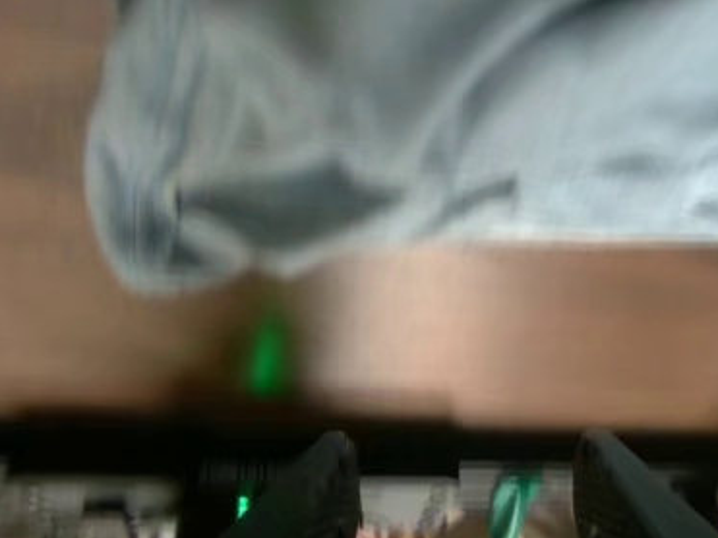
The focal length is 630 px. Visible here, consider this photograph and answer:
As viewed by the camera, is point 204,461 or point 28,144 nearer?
point 28,144

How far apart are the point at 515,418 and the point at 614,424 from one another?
0.181ft

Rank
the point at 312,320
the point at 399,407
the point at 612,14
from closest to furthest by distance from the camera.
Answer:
the point at 612,14 → the point at 312,320 → the point at 399,407

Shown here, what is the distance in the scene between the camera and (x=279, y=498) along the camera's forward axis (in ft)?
0.244

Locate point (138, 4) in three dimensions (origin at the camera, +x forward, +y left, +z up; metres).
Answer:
(0.149, 0.049, 0.060)

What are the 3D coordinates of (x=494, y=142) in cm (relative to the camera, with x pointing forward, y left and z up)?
(17.5, -3.9, 3.6)

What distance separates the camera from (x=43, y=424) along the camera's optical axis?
31.7 cm

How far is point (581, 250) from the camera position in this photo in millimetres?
210

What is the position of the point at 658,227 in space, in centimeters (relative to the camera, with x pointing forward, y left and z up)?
(19.8, -10.1, 1.4)

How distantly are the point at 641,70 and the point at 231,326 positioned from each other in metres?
0.171

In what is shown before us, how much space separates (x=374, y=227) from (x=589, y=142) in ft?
0.238

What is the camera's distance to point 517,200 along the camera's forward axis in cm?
19.2

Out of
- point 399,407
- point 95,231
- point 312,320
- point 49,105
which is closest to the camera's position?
point 49,105

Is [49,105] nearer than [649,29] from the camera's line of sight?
No

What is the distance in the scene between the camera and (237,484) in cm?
30.8

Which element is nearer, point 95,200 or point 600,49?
point 600,49

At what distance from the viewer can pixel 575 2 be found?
14.0cm

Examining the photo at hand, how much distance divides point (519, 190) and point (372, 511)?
19.6 centimetres

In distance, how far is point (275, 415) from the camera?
0.309 m

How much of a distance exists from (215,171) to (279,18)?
5.4 cm

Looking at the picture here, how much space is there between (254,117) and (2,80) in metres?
0.059

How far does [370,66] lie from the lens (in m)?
0.158

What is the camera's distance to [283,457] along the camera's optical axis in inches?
12.54
